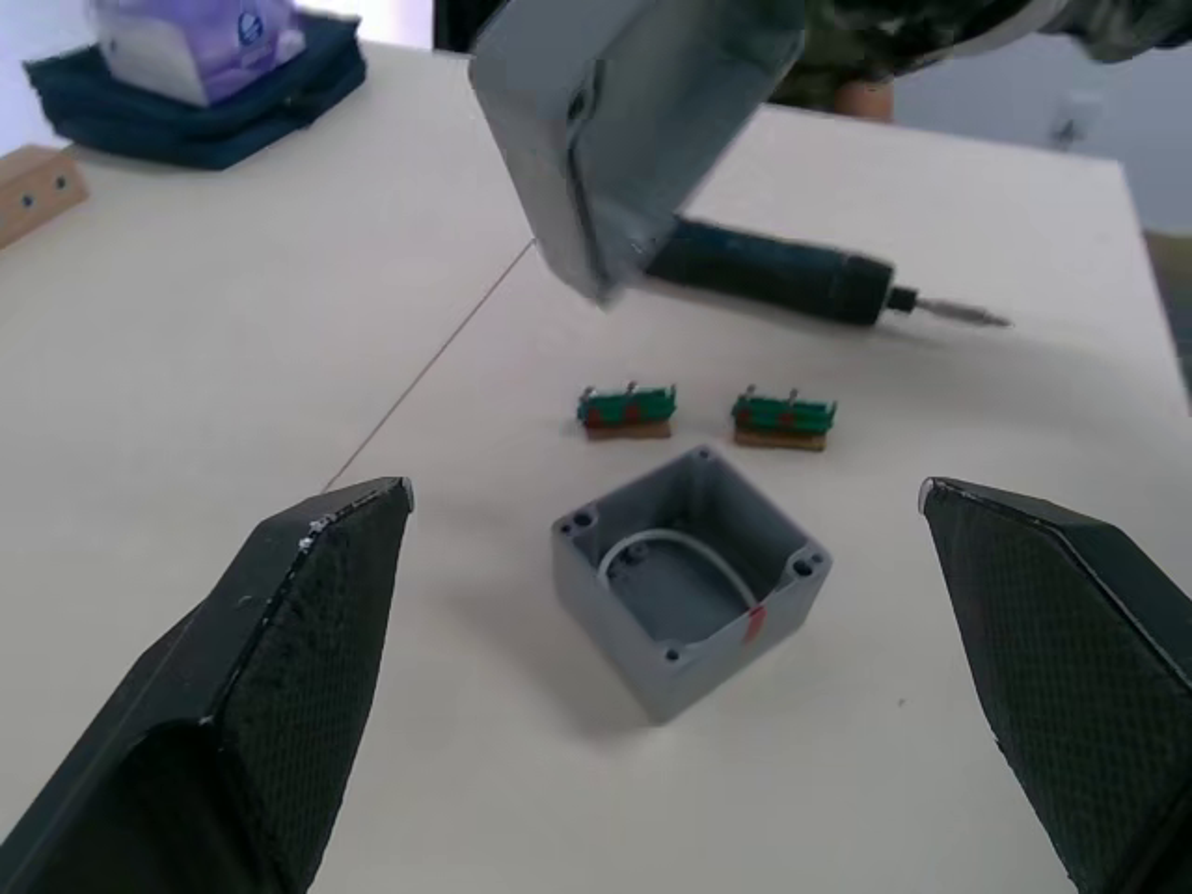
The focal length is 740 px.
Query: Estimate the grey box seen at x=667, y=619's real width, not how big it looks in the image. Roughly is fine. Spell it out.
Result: eighty-five millimetres
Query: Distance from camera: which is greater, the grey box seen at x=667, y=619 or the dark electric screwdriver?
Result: the dark electric screwdriver
